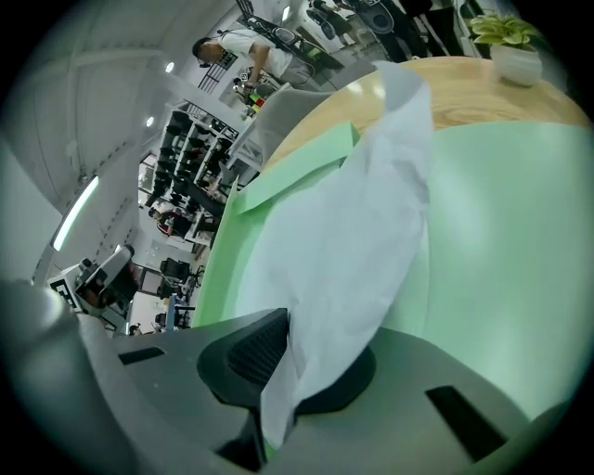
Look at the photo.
**Question:** Looking at this photo, what's the depth of the spot at pixel [175, 174] in m?
**Answer:** 1.99 m

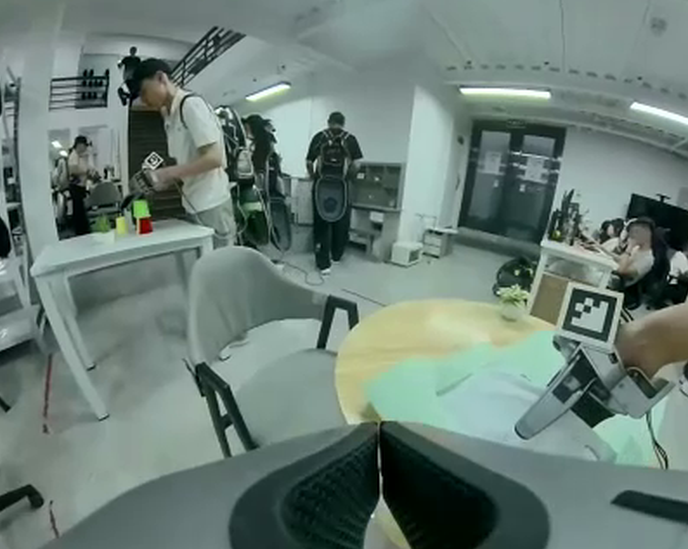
**Question:** Looking at this photo, what's the depth of the spot at pixel [319, 264] in m?
**Answer:** 2.96 m

